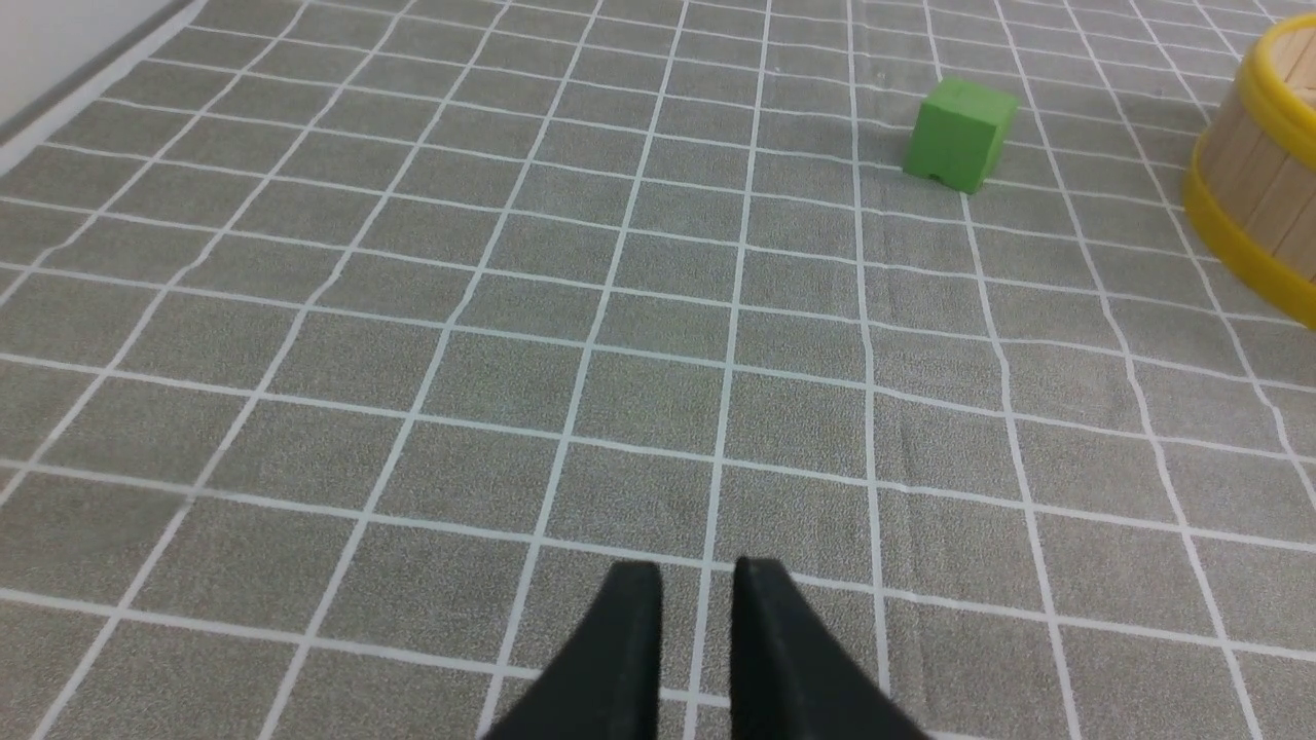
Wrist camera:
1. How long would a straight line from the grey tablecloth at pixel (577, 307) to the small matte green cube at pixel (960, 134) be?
Roughly 19.6 cm
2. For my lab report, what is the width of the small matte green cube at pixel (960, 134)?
Roughly 3.9 cm
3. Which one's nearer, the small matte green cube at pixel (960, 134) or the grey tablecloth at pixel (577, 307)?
The grey tablecloth
